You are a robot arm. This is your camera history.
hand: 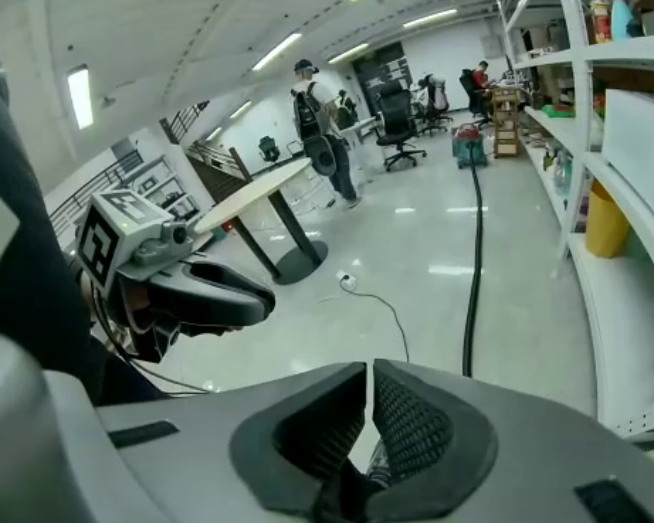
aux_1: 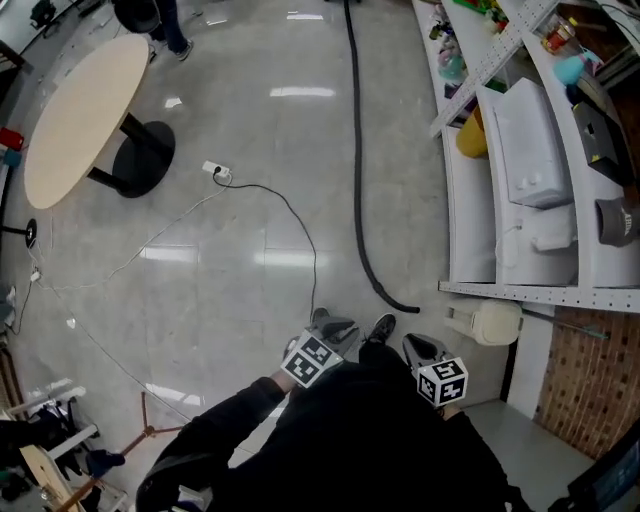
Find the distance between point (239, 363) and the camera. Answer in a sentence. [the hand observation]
The camera is 141 cm from point (239, 363).
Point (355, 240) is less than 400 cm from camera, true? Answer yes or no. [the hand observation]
Yes.
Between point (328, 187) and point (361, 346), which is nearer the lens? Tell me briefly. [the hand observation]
Point (361, 346), I think.
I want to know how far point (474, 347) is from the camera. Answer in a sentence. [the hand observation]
It's roughly 77 cm from the lens.
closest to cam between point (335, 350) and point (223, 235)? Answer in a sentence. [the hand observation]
Point (335, 350) is closest.
